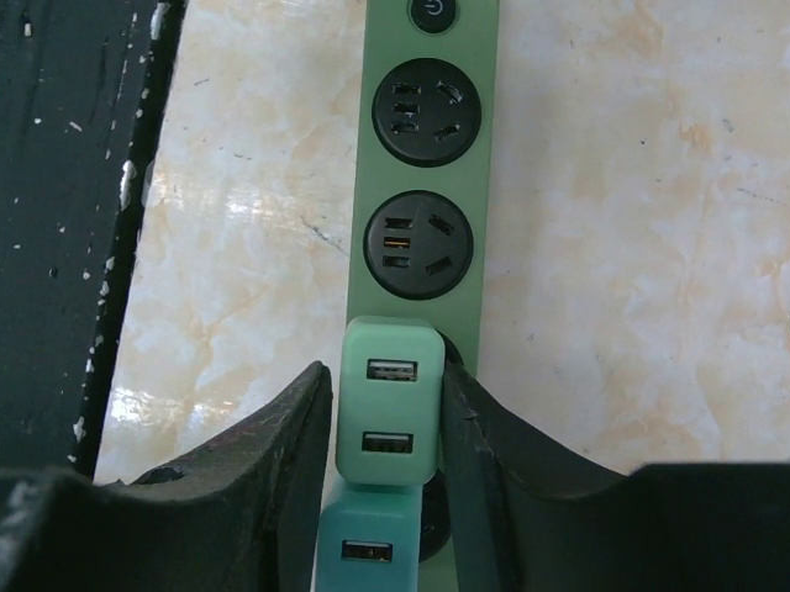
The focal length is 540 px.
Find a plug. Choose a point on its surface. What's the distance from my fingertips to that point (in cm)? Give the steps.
Where the fingertips would meet: at (387, 373), depth ~ 14.9 cm
Plug: at (391, 370), depth ~ 13.1 cm
Ahead = object depth - fingertip depth = 13.1 - 14.9 = -1.8 cm
Right of the fingertips ~ 0.2 cm
Down from the fingertips ~ -0.3 cm
Total distance = sqrt(ahead**2 + right**2 + down**2) = sqrt((-1.8)**2 + 0.2**2 + (-0.3)**2) = 1.8 cm
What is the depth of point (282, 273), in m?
0.206
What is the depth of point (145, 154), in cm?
20.3
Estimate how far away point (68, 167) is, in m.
0.200
